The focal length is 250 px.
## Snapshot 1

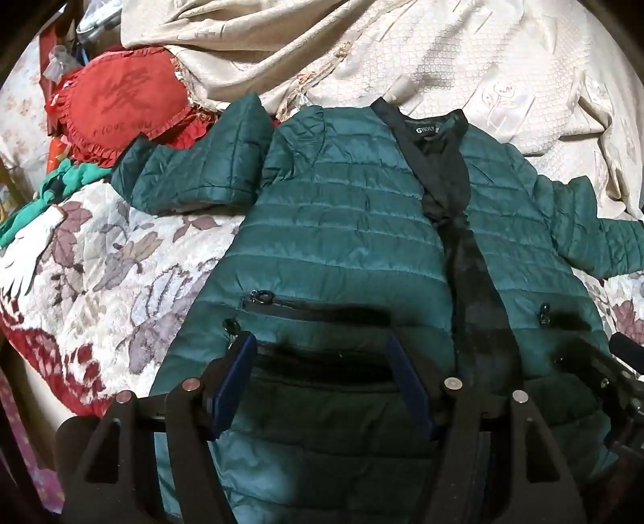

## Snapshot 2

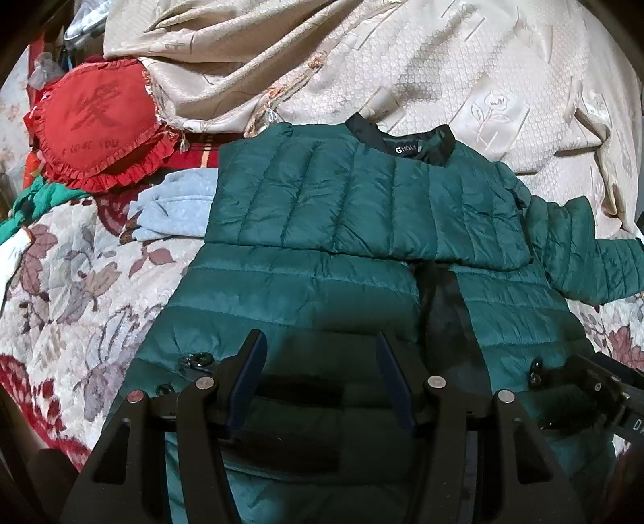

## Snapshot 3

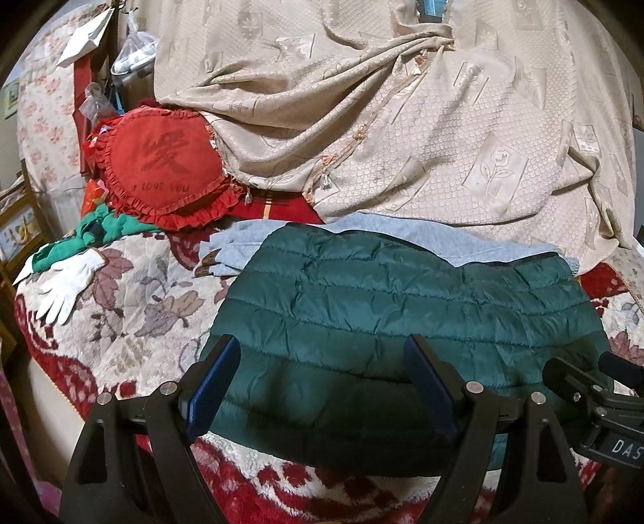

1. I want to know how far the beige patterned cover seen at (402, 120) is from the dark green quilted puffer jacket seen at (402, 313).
Approximately 408 mm
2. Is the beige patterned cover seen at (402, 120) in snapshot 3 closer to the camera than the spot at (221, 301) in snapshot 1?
No
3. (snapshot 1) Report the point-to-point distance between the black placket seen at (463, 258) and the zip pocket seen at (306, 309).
Approximately 155 mm
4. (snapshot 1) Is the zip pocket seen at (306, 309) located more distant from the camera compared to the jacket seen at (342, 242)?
No
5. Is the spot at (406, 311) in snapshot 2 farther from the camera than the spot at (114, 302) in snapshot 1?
No
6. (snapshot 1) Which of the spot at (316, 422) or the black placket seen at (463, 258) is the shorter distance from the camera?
The spot at (316, 422)
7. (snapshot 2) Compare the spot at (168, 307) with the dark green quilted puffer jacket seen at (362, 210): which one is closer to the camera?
The spot at (168, 307)
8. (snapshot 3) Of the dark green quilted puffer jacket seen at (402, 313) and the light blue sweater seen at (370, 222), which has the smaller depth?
The dark green quilted puffer jacket
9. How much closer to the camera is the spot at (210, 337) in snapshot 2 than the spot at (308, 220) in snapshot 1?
87 mm
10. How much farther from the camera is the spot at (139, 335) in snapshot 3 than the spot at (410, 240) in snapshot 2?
72 mm
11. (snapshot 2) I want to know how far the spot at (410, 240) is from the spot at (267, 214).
Approximately 141 mm
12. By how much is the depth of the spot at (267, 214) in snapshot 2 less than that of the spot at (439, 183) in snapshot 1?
59 mm
